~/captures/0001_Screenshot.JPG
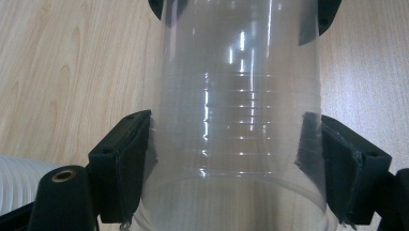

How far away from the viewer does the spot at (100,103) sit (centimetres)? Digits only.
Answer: 22.1
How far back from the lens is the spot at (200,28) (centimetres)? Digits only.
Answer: 7.7
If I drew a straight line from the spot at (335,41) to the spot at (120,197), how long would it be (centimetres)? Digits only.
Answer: 18.9
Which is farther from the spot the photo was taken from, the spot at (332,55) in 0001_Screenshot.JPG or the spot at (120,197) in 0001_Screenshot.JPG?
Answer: spot at (332,55) in 0001_Screenshot.JPG
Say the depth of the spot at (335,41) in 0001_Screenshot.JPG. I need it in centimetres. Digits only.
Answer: 18.1
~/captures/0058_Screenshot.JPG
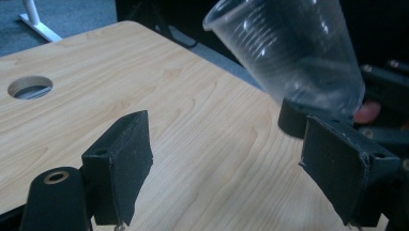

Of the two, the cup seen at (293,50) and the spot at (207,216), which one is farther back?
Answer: spot at (207,216)
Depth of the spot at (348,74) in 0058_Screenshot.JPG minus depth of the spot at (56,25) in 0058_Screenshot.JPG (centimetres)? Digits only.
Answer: -137.4
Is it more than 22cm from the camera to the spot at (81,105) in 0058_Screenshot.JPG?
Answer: Yes.
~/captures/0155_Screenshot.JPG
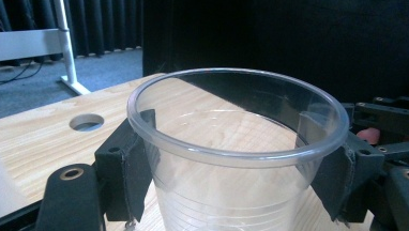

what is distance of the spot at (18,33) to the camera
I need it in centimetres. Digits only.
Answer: 131.1
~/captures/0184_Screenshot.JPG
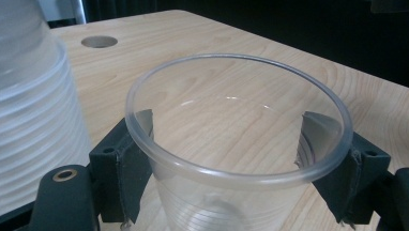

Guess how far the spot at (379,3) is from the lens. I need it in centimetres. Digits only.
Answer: 14.7
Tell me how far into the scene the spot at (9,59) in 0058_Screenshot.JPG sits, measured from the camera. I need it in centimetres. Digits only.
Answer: 33.4
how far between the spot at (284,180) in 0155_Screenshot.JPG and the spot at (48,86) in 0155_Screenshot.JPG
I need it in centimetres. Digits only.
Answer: 191.2
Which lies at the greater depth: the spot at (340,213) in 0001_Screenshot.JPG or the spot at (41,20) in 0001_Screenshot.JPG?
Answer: spot at (41,20) in 0001_Screenshot.JPG
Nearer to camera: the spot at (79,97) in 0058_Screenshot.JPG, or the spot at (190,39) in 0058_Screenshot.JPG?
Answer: spot at (79,97) in 0058_Screenshot.JPG
